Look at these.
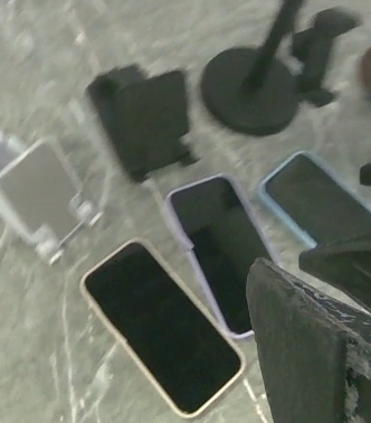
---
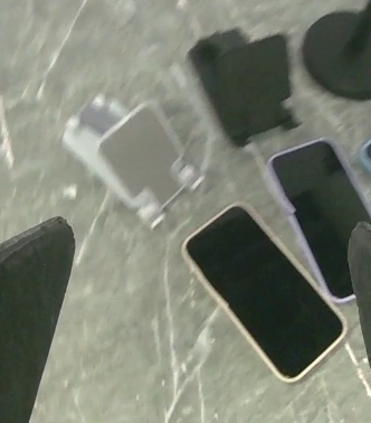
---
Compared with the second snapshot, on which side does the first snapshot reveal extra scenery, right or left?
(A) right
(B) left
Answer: A
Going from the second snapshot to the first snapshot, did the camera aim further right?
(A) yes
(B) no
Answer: A
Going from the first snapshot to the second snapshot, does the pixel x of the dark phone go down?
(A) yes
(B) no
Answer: B
